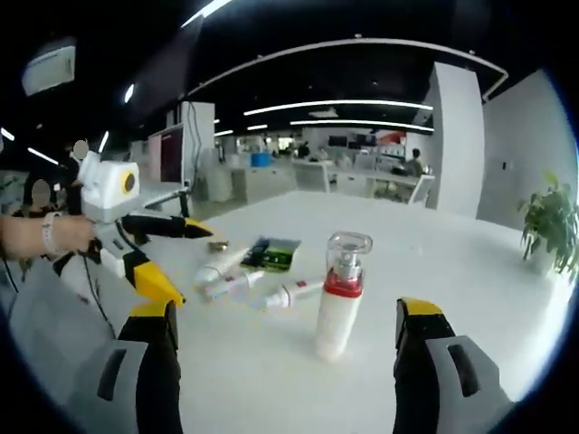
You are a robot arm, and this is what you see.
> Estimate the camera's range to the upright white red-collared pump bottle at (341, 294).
16 centimetres.
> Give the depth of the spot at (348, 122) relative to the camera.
It's about 482 centimetres away.
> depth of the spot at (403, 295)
29 centimetres from the camera.
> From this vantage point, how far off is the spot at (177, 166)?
It's 61 centimetres away.
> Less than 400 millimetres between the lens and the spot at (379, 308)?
yes
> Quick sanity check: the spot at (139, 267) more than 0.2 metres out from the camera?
no
